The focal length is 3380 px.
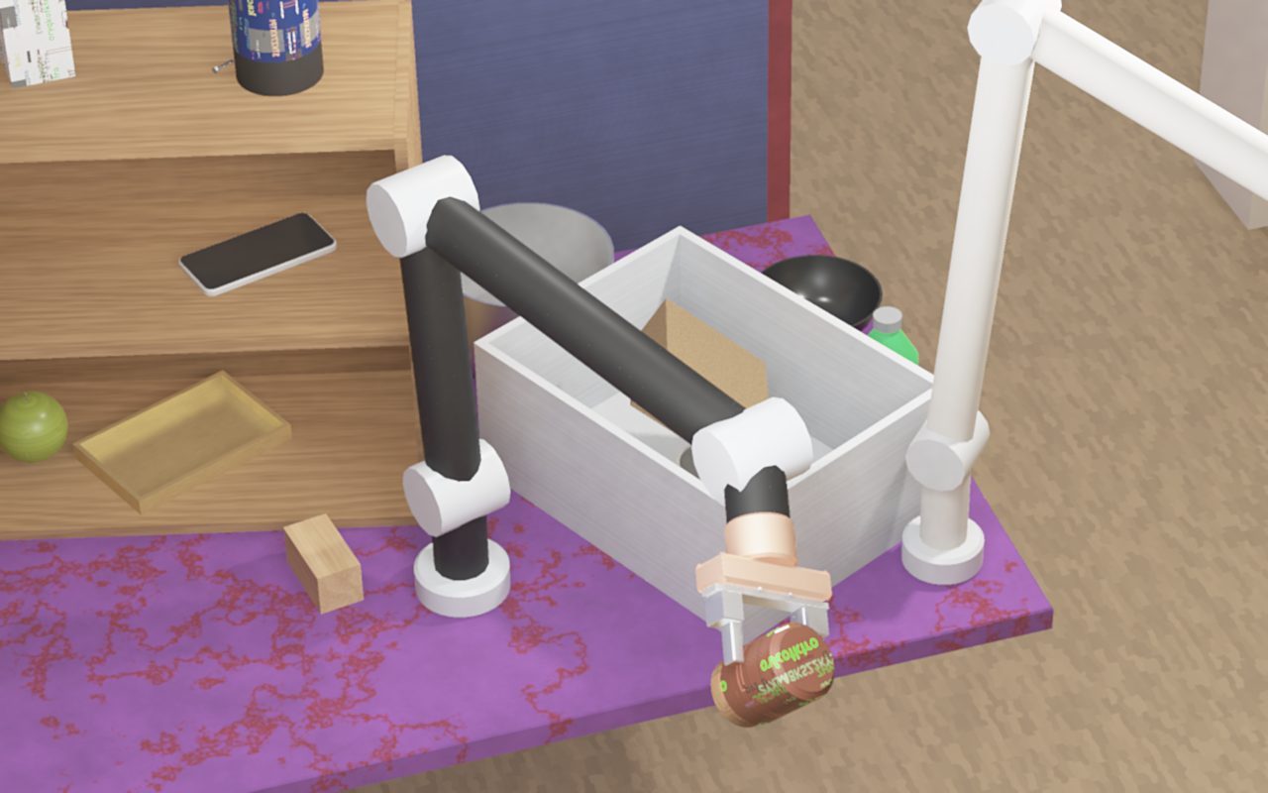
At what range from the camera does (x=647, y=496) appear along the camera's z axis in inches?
134.99

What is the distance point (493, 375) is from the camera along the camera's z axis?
354.8 centimetres

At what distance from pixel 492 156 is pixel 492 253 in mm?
912

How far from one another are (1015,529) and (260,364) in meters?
1.433

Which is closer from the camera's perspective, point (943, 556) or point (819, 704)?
point (943, 556)

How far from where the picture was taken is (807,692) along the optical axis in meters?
2.923

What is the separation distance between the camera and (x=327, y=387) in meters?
3.751

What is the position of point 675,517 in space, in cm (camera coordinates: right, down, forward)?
(4.1, 12.2, 340.8)

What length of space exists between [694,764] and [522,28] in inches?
41.40

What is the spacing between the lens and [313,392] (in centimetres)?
374.4

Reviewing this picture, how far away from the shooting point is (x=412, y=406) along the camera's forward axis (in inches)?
146.46

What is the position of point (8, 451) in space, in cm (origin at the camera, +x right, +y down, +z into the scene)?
(-67.0, 5.9, 362.6)

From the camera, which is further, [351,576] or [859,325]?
[859,325]

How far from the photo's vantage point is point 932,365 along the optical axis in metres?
5.107

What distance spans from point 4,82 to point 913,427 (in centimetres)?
98.0

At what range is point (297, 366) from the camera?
376.3 cm

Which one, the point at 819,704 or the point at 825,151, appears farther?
the point at 825,151
